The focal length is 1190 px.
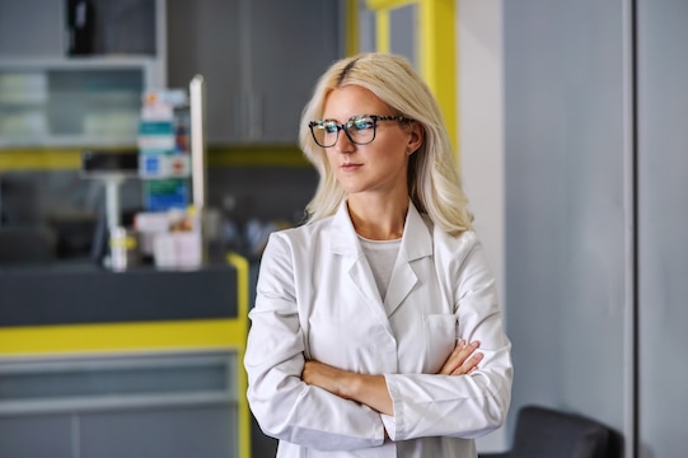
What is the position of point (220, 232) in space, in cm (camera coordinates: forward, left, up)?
(696, 72, -2)

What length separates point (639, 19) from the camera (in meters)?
3.12

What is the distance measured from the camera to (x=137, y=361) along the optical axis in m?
4.39

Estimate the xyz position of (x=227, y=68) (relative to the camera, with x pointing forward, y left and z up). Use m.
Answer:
(6.65, 0.65, 0.90)

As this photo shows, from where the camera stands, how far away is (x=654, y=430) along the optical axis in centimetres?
312

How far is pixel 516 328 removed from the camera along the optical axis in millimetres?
3960

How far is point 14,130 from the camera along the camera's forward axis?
21.4 feet

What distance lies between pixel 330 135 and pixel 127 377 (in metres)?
2.50

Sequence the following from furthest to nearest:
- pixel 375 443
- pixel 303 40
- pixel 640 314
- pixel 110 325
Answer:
1. pixel 303 40
2. pixel 110 325
3. pixel 640 314
4. pixel 375 443

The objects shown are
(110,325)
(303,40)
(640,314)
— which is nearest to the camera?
(640,314)

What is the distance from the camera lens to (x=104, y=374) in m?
4.37

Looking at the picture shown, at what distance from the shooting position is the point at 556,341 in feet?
12.0

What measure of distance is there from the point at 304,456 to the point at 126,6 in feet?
16.4

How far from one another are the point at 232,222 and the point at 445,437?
16.7 ft

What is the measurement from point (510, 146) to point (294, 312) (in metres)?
2.00

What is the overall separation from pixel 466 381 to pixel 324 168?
1.65 feet

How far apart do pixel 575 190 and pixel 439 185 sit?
4.52 feet

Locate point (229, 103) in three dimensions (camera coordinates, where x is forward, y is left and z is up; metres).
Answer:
(6.68, 0.64, 0.70)

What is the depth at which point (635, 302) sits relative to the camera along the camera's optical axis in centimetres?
318

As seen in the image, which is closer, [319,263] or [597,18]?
[319,263]

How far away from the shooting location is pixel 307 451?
210cm

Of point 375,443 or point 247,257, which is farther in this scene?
point 247,257

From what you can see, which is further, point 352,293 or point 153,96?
point 153,96
